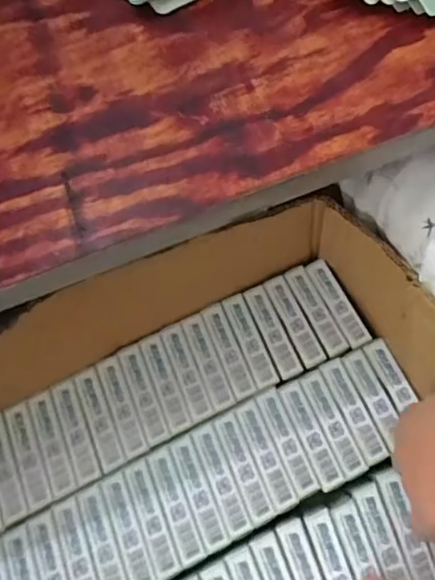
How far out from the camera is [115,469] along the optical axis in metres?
0.53

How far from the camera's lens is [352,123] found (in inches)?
13.45

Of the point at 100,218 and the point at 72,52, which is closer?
the point at 100,218

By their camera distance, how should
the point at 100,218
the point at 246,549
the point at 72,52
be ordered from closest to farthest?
1. the point at 100,218
2. the point at 72,52
3. the point at 246,549

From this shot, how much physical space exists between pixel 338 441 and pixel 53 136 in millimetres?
336

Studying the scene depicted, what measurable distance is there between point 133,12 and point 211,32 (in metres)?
0.06

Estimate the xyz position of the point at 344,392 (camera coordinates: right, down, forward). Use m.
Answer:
(0.113, 0.088, 0.514)

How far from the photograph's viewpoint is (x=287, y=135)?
0.34 metres

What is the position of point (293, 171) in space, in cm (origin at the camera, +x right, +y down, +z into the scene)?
(4.6, -7.2, 33.4)

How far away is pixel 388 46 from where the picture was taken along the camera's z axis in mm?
354

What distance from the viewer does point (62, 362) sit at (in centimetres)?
54.5

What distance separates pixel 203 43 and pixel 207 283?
0.771 ft

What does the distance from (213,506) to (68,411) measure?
0.501ft

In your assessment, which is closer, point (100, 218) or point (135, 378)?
point (100, 218)

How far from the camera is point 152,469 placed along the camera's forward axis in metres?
0.52

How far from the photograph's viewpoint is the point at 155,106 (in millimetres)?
364

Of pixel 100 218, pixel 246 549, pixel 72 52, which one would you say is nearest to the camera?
pixel 100 218

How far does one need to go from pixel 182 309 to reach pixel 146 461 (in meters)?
0.13

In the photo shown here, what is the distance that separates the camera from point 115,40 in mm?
384

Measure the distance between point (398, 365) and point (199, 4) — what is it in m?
0.35

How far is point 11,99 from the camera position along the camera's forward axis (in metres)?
0.38

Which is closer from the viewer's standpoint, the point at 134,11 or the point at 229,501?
the point at 134,11

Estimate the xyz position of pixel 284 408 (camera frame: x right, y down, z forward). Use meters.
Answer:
(0.061, 0.101, 0.518)
